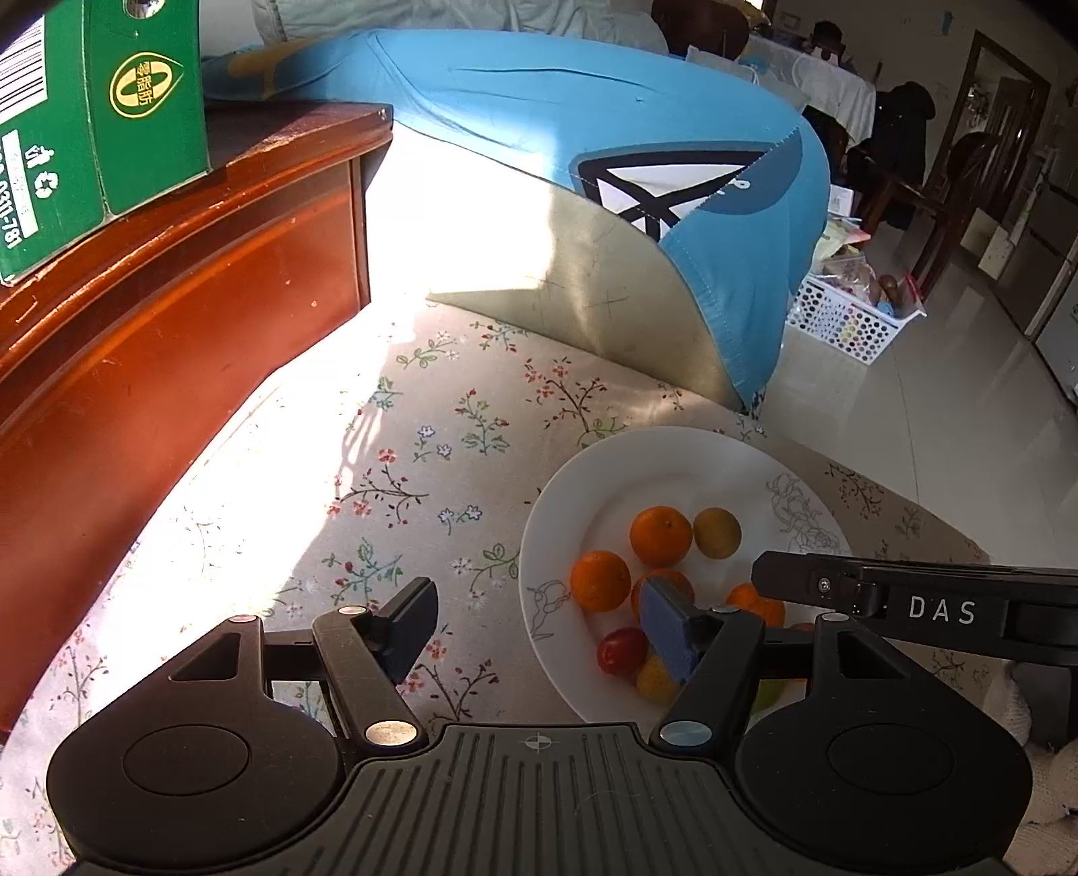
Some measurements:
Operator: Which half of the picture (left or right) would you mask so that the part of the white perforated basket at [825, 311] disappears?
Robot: right
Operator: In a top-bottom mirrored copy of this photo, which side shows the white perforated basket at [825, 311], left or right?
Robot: right
